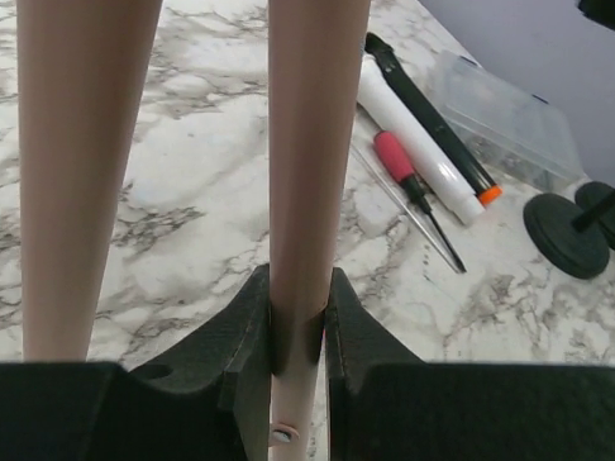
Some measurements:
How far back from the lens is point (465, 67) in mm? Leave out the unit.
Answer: 619
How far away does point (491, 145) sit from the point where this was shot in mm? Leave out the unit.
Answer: 570
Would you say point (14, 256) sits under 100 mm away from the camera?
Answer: no
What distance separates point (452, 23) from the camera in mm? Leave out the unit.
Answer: 813
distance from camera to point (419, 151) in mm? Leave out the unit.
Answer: 501
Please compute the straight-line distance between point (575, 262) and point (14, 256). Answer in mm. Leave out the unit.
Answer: 512
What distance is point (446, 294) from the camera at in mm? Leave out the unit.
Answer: 436
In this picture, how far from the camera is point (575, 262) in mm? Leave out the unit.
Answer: 520
